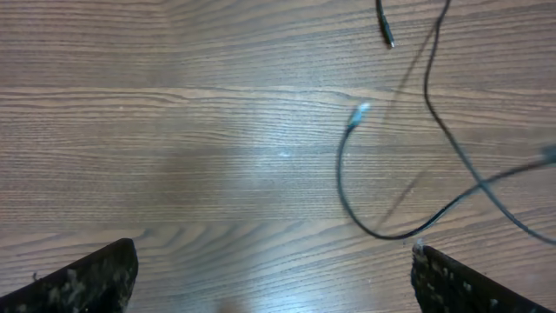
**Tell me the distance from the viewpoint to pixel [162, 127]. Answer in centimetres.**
approximately 33 cm

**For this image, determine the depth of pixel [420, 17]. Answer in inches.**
approximately 14 in

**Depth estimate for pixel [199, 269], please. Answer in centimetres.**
approximately 33 cm

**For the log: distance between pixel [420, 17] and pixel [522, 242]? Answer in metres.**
approximately 0.33 m

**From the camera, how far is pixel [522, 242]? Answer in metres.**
approximately 0.38 m

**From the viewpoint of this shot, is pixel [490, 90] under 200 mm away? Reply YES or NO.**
NO

